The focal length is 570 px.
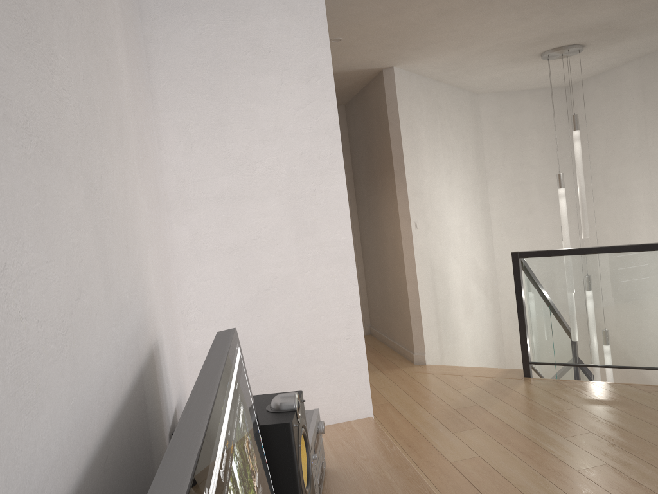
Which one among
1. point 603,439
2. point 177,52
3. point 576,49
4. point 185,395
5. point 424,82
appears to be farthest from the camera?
point 424,82

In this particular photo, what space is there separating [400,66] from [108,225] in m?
4.68

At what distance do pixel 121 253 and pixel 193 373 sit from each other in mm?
1100

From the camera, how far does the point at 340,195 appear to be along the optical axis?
76.7 inches

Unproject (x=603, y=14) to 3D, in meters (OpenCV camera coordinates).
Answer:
(2.04, -1.73, 4.24)

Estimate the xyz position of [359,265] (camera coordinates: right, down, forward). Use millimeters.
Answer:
(359, 215, 6702)

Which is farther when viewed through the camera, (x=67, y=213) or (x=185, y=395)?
(x=185, y=395)

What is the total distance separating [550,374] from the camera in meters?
5.12

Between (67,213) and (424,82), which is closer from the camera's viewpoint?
(67,213)

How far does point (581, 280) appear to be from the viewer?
4241 millimetres

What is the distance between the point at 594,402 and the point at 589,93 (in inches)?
170

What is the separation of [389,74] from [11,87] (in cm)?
491

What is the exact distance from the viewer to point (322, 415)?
6.44 feet

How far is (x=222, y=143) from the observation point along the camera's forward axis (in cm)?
187

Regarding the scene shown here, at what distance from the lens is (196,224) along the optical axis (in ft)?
6.09

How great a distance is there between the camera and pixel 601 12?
4.19 meters

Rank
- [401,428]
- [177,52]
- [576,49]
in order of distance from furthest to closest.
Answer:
[576,49], [401,428], [177,52]

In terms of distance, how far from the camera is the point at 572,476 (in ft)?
9.50

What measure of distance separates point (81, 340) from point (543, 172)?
7.27 m

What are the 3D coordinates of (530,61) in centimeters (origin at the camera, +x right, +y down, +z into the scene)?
(195, -179, 550)

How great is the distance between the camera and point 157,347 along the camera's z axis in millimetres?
1140

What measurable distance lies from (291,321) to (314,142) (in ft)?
2.01

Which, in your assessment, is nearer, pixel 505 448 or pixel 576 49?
pixel 505 448
